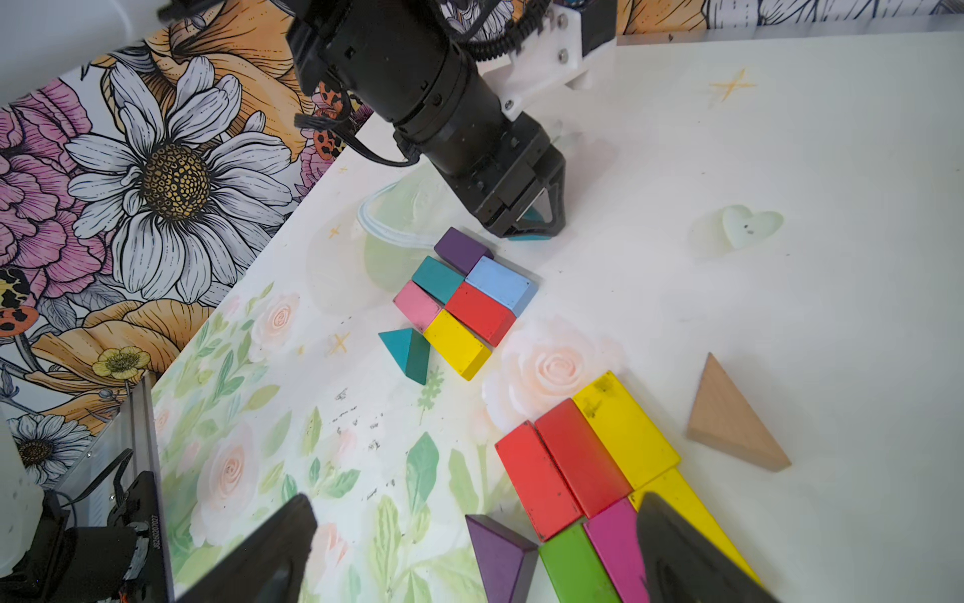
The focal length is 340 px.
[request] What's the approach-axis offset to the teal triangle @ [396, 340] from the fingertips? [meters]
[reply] 0.190
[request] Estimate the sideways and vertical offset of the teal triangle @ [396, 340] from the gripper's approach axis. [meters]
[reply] left by 0.068, down by 0.061
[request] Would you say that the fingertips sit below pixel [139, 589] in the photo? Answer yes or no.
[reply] no
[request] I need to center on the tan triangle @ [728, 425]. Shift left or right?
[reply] right
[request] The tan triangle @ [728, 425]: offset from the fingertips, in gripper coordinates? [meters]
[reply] right by 0.125, down by 0.032, forward by 0.065
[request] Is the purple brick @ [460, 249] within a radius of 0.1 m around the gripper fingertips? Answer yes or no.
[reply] no
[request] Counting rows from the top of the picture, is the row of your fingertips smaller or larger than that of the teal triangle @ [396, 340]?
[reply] larger
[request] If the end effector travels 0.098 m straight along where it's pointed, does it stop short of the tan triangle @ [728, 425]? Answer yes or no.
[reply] no
